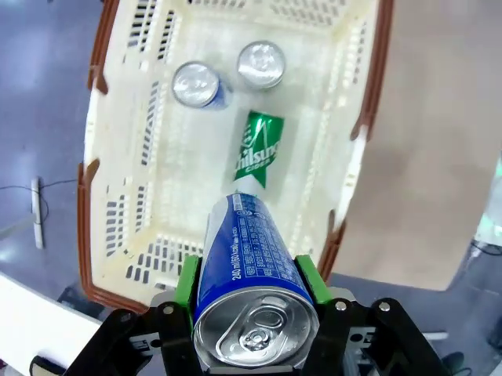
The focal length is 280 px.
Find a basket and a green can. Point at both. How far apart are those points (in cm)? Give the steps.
Basket: pixel (96, 103), depth ≈ 22.7 cm
Green can: pixel (259, 148), depth ≈ 37.2 cm
Offset in the image plane ≈ 15.5 cm
Depth offset = 37.2 − 22.7 = 14.5 cm
Total distance = √(offset in the image plane² + depth offset²) = √(15.5² + 14.5²) = 21.2 cm
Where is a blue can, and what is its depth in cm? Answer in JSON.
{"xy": [249, 259], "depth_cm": 11.7}
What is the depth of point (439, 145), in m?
0.40
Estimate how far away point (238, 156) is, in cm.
39.0
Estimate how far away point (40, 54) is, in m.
1.23
